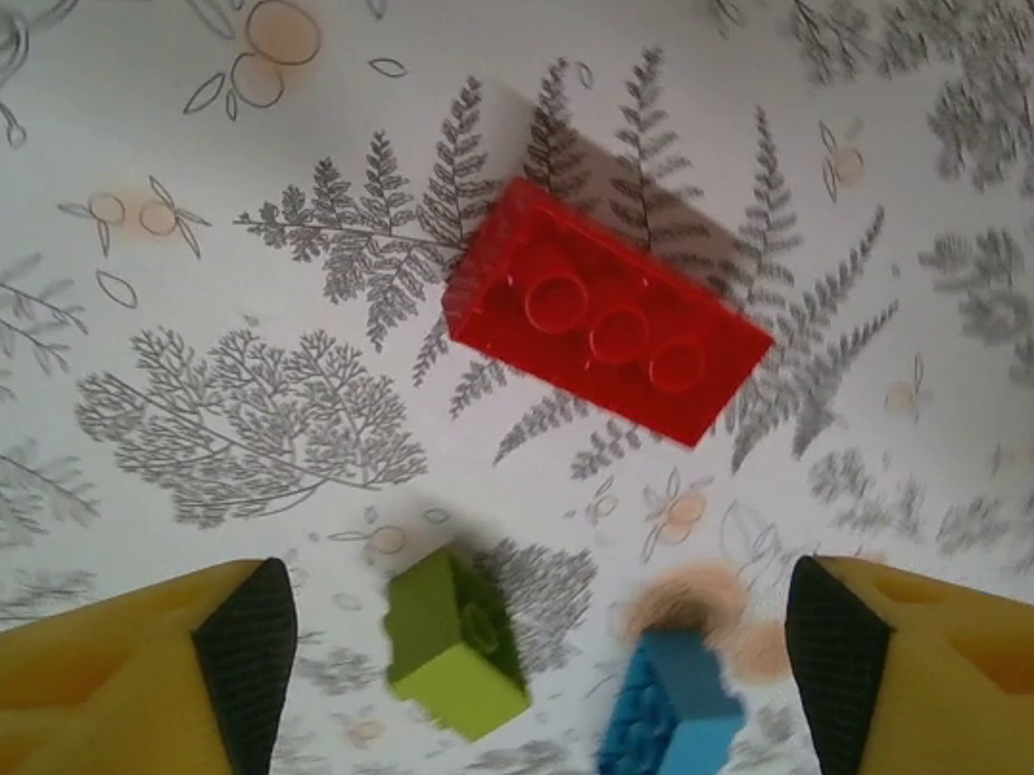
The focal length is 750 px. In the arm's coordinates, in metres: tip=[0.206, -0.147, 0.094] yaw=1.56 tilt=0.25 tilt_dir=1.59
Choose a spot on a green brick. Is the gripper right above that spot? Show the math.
Green brick: pixel (457, 641)
Going straight down, the gripper lands at: (444, 319)
Error right in the image ≈ -0.005 m
Error up in the image ≈ -0.067 m
Image right, in the arm's axes = (cos(yaw), sin(yaw)) = (cos(1.56), sin(1.56)) = (0.011, 1.000)
Image up, in the arm's axes = (-sin(yaw), cos(yaw)) = (-1.000, 0.011)
Move = error right * image right + error up * image up = -0.005 * (0.011, 1.000) + (-0.067) * (-1.000, 0.011) = (0.067, -0.006) m
Goal = tip + move = (0.206, -0.147) + (0.067, -0.006) = (0.273, -0.153) m
Distance to move = sqrt(0.067^2 + (-0.006)^2) = 0.067 m
Lined up (within 0.02 m)? 0.067 >= 0.02, so no
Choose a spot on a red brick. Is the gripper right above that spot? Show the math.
Red brick: pixel (607, 313)
Going straight down, the gripper lands at: (444, 319)
Error right in the image ≈ 0.031 m
Error up in the image ≈ 0.007 m
Image right, in the arm's axes = (cos(yaw), sin(yaw)) = (cos(1.56), sin(1.56)) = (0.011, 1.000)
Image up, in the arm's axes = (-sin(yaw), cos(yaw)) = (-1.000, 0.011)
Move = error right * image right + error up * image up = 0.031 * (0.011, 1.000) + 0.007 * (-1.000, 0.011) = (-0.007, 0.031) m
Goal = tip + move = (0.206, -0.147) + (-0.007, 0.031) = (0.199, -0.116) m
Distance to move = sqrt((-0.007)^2 + 0.031^2) = 0.032 m
Lined up (within 0.02 m)? 0.032 >= 0.02, so no
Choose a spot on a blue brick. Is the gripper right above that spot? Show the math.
Blue brick: pixel (670, 718)
Going straight down, the gripper lands at: (444, 319)
Error right in the image ≈ 0.053 m
Error up in the image ≈ -0.121 m
Image right, in the arm's axes = (cos(yaw), sin(yaw)) = (cos(1.56), sin(1.56)) = (0.011, 1.000)
Image up, in the arm's axes = (-sin(yaw), cos(yaw)) = (-1.000, 0.011)
Move = error right * image right + error up * image up = 0.053 * (0.011, 1.000) + (-0.121) * (-1.000, 0.011) = (0.122, 0.052) m
Goal = tip + move = (0.206, -0.147) + (0.122, 0.052) = (0.328, -0.095) m
Distance to move = sqrt(0.122^2 + 0.052^2) = 0.133 m
Lined up (within 0.02 m)? 0.133 >= 0.02, so no
